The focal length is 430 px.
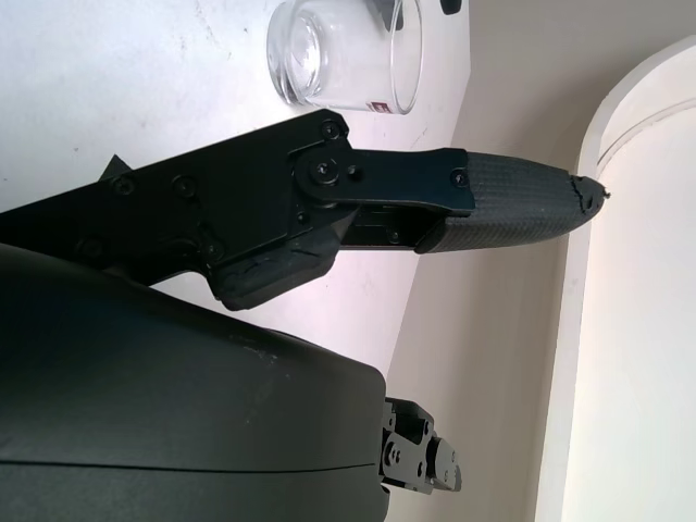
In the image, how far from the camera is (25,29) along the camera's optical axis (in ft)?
0.438

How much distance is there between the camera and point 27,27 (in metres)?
0.134

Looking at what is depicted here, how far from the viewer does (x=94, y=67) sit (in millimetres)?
155

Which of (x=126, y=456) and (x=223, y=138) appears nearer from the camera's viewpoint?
(x=126, y=456)

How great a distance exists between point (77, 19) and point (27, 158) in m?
0.052

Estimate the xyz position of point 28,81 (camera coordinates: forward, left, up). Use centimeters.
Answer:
(13.6, 10.6, 5.8)

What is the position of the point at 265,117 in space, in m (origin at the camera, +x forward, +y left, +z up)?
(0.259, 0.055, 0.087)

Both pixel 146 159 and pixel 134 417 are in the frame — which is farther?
pixel 146 159

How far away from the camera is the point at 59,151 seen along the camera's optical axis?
14.9cm

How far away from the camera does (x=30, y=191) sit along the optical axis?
0.471 ft

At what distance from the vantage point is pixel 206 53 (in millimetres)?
203

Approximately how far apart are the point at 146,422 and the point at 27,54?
14.1 centimetres

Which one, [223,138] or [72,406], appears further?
[223,138]

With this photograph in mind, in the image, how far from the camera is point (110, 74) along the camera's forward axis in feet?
0.528

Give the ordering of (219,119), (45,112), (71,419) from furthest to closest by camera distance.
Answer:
(219,119), (45,112), (71,419)

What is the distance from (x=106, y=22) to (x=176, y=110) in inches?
1.72

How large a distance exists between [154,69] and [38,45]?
0.046 meters

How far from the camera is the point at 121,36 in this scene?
0.531 ft

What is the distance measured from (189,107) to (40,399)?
183 millimetres

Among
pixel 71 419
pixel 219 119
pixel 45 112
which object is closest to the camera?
pixel 71 419

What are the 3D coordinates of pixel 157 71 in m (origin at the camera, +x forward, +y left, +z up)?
(0.180, 0.085, 0.081)

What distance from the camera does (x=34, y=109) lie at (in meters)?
0.139
